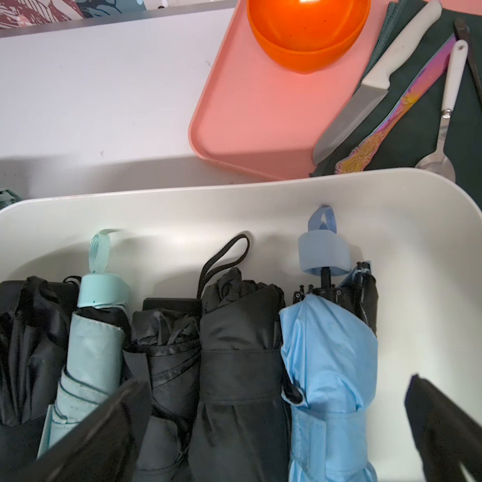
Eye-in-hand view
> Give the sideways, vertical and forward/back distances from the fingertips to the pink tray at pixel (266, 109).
left by 1 centimeter, up by 7 centimeters, forward by 25 centimeters
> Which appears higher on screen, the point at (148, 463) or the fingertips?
the fingertips
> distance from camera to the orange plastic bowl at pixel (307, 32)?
28 centimeters
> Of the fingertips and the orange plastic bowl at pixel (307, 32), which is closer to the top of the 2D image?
the orange plastic bowl at pixel (307, 32)
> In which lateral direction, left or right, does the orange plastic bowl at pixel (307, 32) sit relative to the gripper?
right
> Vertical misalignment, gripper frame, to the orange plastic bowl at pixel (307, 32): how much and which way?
up by 14 centimeters
